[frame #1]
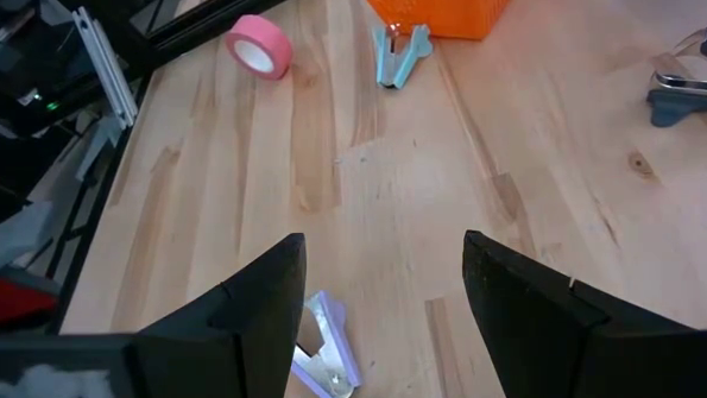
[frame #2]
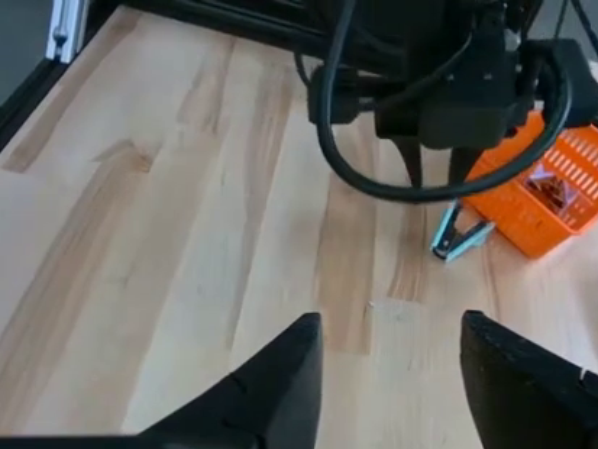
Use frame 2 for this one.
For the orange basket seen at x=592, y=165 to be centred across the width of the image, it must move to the left.
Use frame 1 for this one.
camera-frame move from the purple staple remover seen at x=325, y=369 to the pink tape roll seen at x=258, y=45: 7 cm left, 23 cm up and 16 cm forward
